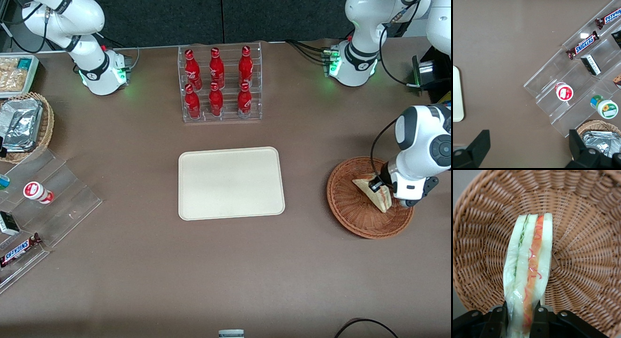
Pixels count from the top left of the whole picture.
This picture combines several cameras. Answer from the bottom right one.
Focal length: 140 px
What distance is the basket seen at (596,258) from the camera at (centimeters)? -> 21.3 centimeters
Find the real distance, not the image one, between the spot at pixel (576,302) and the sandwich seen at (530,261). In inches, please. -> 5.8 inches
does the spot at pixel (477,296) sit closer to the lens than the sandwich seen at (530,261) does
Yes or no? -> no
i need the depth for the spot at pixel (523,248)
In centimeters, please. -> 15.0 centimeters
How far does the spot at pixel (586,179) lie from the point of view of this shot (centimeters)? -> 17.1 centimeters
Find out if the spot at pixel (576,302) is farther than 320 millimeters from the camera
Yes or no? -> no
